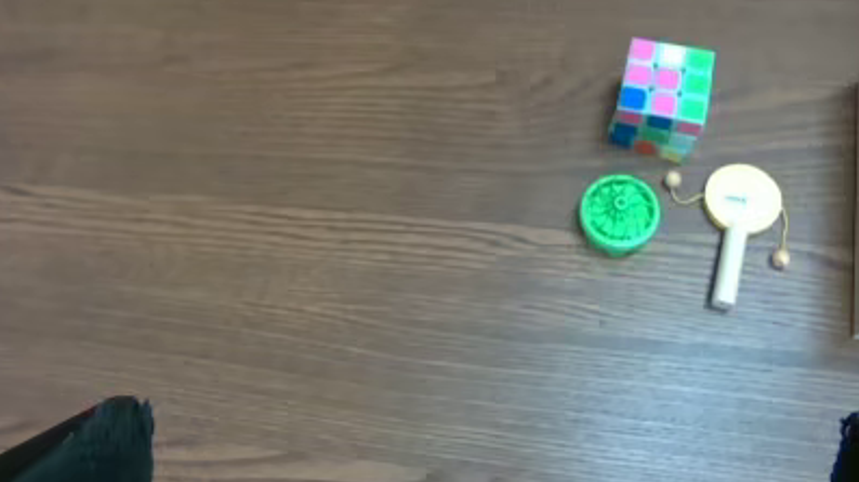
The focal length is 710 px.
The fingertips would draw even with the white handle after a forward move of 0.327 m.
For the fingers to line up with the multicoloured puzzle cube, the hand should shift 0.107 m right.
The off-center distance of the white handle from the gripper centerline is 0.153 m right.
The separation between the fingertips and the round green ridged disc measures 0.373 m.
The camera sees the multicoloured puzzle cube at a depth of 0.457 m.
